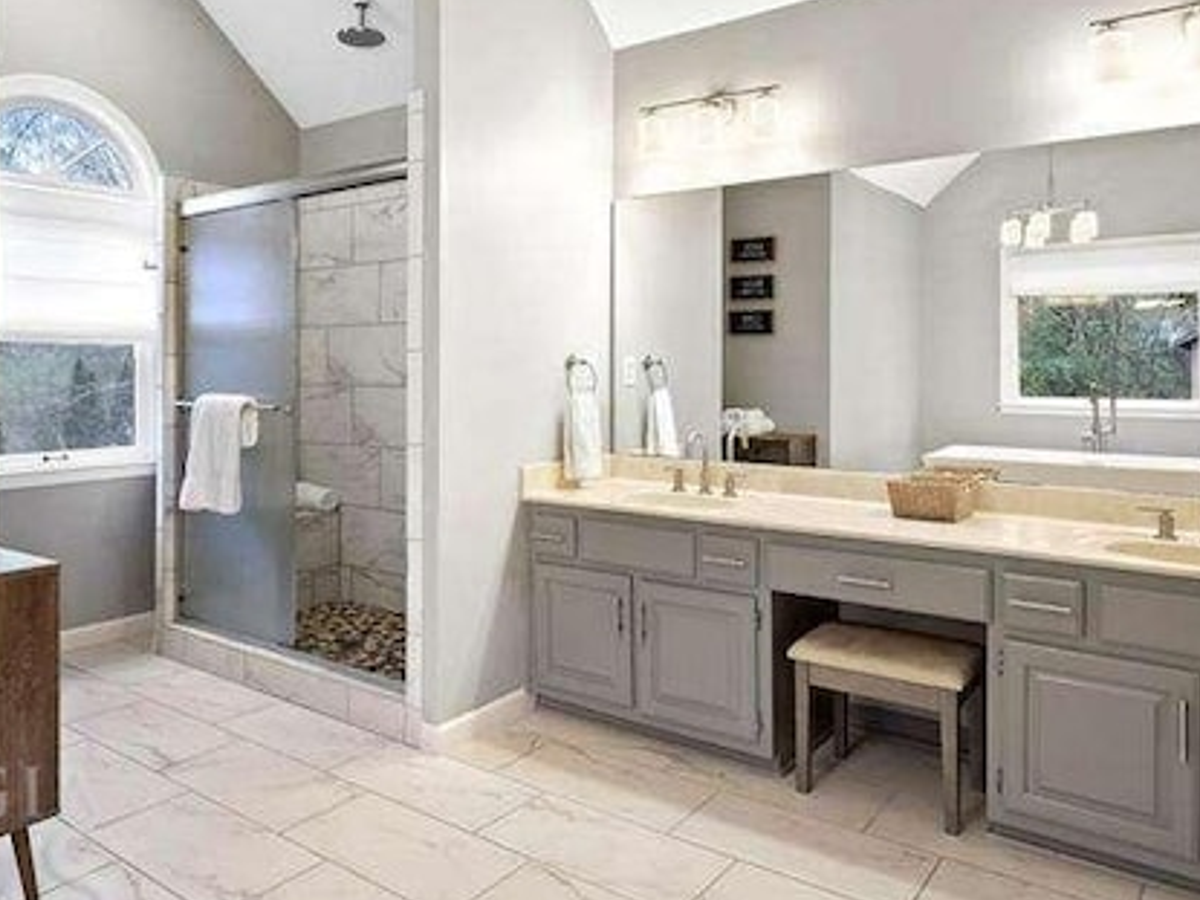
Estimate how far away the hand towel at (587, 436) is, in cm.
346.1
